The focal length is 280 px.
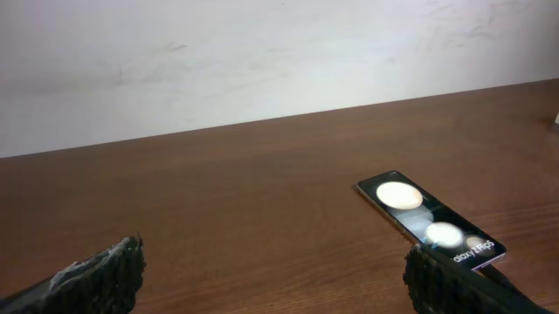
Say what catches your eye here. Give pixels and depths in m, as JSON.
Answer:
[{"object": "white wall", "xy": [261, 60], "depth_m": 0.567}]

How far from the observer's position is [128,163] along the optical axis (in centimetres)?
50.8

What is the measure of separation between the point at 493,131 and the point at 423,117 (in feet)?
0.404

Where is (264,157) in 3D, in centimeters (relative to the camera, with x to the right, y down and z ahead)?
(-2.8, 0.0, 49.3)

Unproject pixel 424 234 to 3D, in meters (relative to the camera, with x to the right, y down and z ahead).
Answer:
(0.158, 0.084, 0.310)

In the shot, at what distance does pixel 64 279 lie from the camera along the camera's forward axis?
65mm

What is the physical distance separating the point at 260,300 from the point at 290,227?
0.324 ft

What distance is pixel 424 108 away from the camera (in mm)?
621

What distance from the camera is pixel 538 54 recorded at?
68.5cm

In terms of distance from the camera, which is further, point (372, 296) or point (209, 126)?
point (209, 126)

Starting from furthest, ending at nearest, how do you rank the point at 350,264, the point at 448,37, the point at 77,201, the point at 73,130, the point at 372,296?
the point at 448,37 > the point at 73,130 > the point at 77,201 > the point at 350,264 > the point at 372,296

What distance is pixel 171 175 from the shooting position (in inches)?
18.26

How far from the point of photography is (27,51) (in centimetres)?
48.2

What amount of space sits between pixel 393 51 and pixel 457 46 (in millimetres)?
158

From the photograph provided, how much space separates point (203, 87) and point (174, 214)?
29.0cm

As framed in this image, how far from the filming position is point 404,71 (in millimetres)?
637

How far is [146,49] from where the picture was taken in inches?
20.38

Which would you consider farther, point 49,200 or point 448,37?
point 448,37
